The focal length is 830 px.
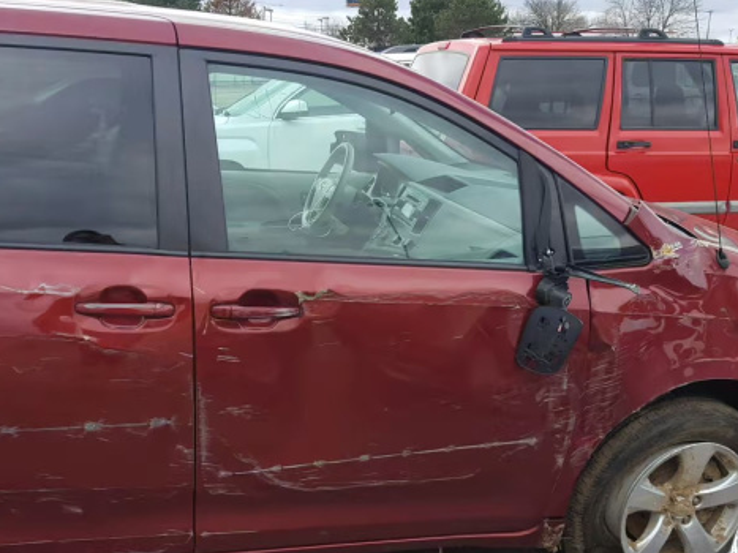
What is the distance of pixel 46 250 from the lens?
2141mm

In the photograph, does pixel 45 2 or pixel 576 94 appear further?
pixel 576 94

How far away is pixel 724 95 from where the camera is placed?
19.6ft

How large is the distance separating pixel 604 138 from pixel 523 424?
3.73 meters

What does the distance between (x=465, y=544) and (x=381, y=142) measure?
1356 mm

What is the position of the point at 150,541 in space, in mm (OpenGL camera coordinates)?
(-635, -770, -2365)

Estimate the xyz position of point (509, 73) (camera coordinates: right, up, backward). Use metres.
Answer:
(0.97, 1.39, -5.80)

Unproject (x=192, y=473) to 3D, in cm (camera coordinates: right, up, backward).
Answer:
(-50, -56, -231)

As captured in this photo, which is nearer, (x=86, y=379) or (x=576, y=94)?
(x=86, y=379)

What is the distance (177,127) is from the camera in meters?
2.26

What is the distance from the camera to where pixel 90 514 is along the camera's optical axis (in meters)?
2.29

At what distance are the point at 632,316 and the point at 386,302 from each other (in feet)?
2.65

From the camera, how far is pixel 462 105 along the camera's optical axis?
2.57 metres

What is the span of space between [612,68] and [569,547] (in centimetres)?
397

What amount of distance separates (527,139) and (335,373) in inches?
37.3

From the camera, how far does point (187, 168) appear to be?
2.25 m

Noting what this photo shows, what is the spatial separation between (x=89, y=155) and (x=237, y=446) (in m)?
0.90

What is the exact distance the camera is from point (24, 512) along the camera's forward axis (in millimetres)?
2242

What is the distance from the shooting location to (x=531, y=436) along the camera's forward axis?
2.59 meters

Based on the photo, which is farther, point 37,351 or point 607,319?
point 607,319

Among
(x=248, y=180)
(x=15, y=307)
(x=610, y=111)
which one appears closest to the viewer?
(x=15, y=307)

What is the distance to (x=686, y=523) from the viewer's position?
2839mm

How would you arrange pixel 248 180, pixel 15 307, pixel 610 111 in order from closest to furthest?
pixel 15 307 < pixel 248 180 < pixel 610 111
